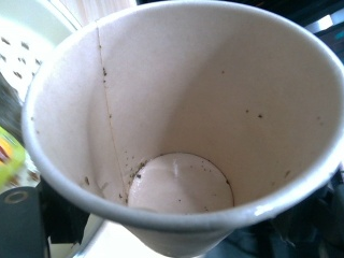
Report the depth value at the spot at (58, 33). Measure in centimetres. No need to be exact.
15 centimetres.
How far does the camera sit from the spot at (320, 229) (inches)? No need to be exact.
3 inches.
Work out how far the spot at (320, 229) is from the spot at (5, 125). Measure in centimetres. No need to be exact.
15 centimetres.
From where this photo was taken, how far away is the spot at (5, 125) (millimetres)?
120 millimetres.
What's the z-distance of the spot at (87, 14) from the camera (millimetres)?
339 millimetres.
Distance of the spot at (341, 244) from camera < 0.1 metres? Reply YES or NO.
YES.
